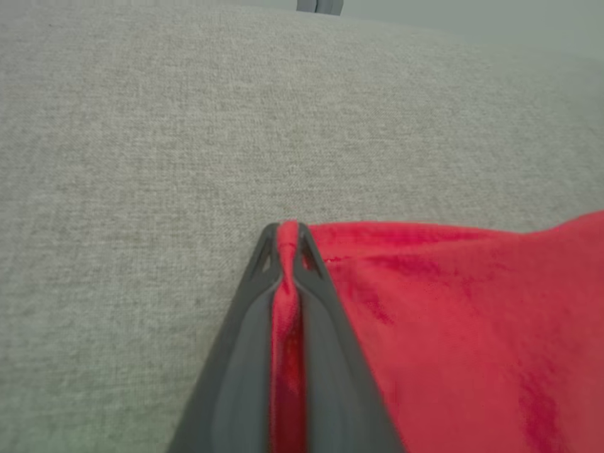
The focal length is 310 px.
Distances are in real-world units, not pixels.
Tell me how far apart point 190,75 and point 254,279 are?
10.4cm

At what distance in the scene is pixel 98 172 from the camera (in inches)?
3.75

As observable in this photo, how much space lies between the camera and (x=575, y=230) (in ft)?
0.41

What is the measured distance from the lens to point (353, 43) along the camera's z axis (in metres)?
0.18

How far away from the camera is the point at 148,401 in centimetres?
6.8

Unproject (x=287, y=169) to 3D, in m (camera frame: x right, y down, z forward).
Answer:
(-0.005, -0.021, 0.113)

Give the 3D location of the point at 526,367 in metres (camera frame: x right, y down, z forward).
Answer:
(0.066, 0.042, 0.095)

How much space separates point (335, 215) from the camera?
0.11 meters

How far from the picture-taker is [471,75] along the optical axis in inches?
7.34

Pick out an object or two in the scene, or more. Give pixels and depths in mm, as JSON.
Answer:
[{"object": "red jersey", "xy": [471, 326], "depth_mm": 98}]

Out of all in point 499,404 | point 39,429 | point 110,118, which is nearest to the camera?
point 39,429

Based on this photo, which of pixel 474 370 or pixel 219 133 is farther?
pixel 219 133

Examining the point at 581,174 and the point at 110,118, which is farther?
the point at 581,174

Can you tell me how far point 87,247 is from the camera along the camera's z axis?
8.2cm

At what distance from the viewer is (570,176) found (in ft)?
0.49

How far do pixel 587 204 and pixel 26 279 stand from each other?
212 millimetres

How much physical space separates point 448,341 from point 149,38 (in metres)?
0.18
